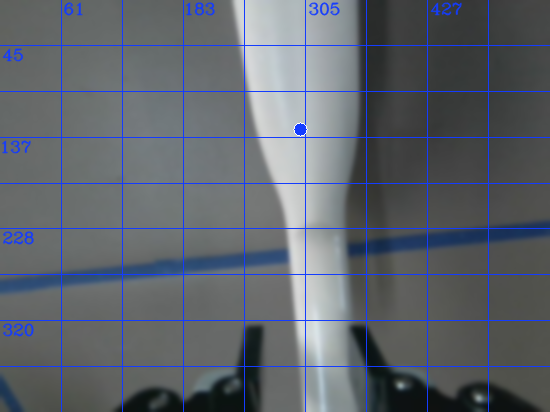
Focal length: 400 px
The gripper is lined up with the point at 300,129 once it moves 0.4 cm to the left and 8.7 cm up.
